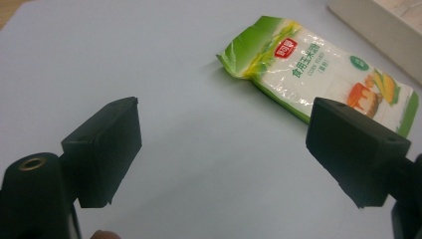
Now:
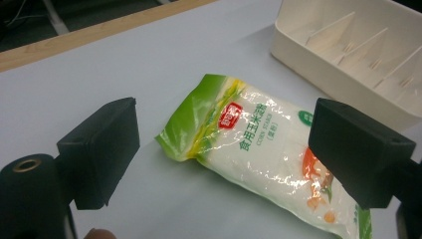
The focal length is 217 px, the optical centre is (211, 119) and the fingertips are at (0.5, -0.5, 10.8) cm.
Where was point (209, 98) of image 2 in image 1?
[265, 33]
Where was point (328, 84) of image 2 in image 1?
[385, 37]
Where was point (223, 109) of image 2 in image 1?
[279, 42]
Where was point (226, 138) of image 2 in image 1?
[280, 65]
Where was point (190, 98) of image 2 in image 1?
[248, 31]
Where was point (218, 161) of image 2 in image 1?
[272, 82]
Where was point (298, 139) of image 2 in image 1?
[346, 77]
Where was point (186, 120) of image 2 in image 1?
[244, 47]
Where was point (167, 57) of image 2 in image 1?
out of view
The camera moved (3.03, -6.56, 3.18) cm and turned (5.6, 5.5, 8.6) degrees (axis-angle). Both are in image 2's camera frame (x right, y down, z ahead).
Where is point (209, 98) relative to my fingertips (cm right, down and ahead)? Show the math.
Same point in image 1: (265, 33)
Lens distortion: small
Corrected for the turn = (265, 33) rotated by (-5.6, -5.5, -8.6) degrees = (231, 53)
Parallax in y = 53 - 98 = -45 px
Pixels from centre = 53 - 119 = -66 px
Depth = (focal length × move down - pixels from centre × move ahead) / parallax = (217 × (-6.56) - (-66) × 3.18) / (-45) = (-1423.52 - (-209.88)) / (-45) = -1213.64 / (-45) = 27.0 cm
Right of the camera = (x - centre x) × depth / focal length = (209 - 211) × 27.0 / 217 = -0.2 cm
Down from the camera = (y - centre y) × depth / focal length = (98 - 119) × 27.0 / 217 = -2.6 cm
From the fingertips = (right, down, depth) - fingertips = (-0.2, -2.6, 27.0) - (0.5, -0.5, 10.8) = (-0.7, -2.1, 16.2) cm
Would closing now pinch that exact spot? no
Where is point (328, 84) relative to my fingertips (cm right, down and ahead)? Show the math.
Same point in image 1: (385, 37)
Lens distortion: small
Corrected for the turn = (385, 37) rotated by (-5.6, -5.5, -8.6) degrees = (337, 44)
Parallax in y = 44 - 84 = -40 px
Pixels from centre = 44 - 119 = -75 px
Depth = (focal length × move down - pixels from centre × move ahead) / parallax = (217 × (-6.56) - (-75) × 3.18) / (-40) = (-1423.52 - (-238.5)) / (-40) = -1185.02 / (-40) = 29.6 cm
Right of the camera ≈ 16.3 cm
Down from the camera ≈ -4.9 cm
From the fingertips = (right, down, depth) - fingertips = (16.3, -4.9, 29.6) - (0.5, -0.5, 10.8) = (15.8, -4.4, 18.8) cm
Would closing now pinch that exact spot? no
